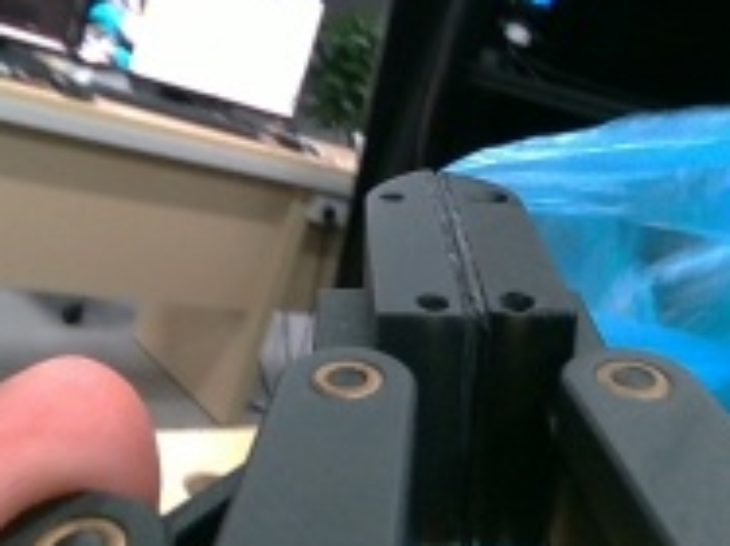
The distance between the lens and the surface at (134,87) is 2.2 metres.
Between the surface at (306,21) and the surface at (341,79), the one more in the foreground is the surface at (306,21).
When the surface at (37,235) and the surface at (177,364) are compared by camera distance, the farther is the surface at (177,364).
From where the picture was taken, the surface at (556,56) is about 1.6 metres away.
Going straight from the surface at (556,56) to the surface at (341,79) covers 3.8 metres.
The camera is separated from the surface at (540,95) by 1.5 metres.
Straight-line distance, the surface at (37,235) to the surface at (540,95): 1.1 metres.
